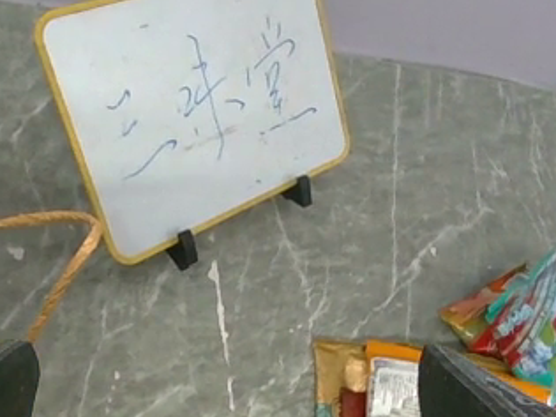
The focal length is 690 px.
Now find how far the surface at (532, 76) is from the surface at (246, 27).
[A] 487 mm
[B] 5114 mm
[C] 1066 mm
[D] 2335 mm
A
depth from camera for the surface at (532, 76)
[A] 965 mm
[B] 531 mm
A
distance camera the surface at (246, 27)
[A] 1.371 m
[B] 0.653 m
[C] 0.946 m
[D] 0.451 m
B
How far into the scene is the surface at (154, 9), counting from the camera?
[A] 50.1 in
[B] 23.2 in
B
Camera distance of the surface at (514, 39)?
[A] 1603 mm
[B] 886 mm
B
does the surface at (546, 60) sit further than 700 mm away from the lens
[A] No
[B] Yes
B
